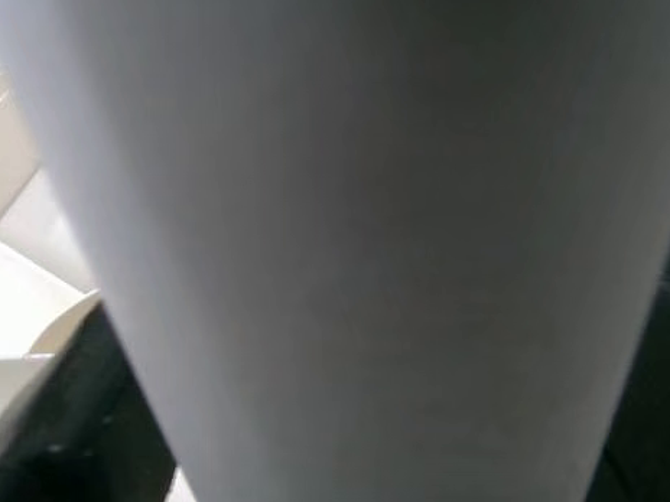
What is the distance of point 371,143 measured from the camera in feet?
0.13

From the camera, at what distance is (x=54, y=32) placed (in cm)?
4.1

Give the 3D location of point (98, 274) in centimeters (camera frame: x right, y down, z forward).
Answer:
(-2.3, 0.2, 5.6)

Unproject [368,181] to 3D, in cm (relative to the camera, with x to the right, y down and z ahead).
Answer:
(0.2, -0.5, 4.1)

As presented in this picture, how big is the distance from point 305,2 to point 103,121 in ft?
0.06

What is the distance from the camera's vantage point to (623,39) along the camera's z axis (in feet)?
0.13

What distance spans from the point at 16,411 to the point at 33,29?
40 millimetres

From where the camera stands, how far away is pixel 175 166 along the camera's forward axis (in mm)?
43

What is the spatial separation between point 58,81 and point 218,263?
19 mm

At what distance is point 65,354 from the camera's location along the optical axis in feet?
0.22

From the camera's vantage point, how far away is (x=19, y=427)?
0.196 feet

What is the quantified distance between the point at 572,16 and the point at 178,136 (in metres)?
0.03

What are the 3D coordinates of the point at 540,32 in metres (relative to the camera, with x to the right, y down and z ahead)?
(0.013, -0.014, 0.037)

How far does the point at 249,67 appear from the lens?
0.04 meters

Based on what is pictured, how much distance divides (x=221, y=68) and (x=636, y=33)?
2.9cm

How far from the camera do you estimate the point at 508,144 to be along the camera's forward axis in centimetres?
4.1

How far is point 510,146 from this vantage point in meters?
0.04
